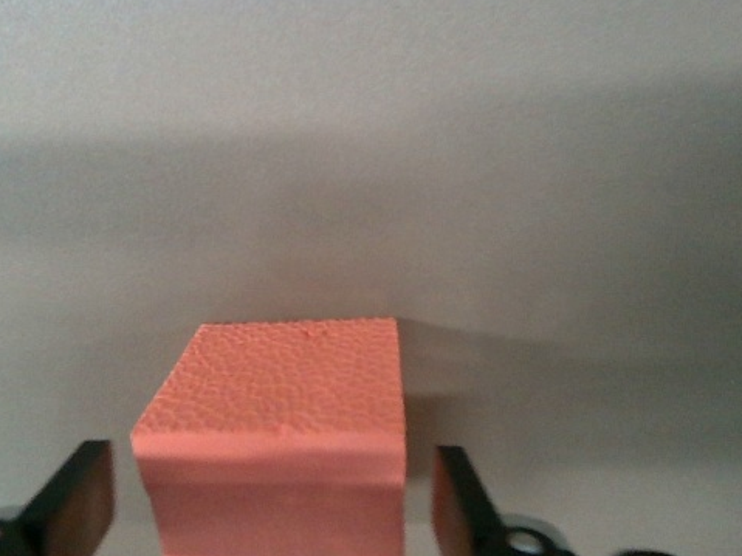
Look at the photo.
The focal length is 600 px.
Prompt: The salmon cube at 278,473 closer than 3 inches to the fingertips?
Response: yes

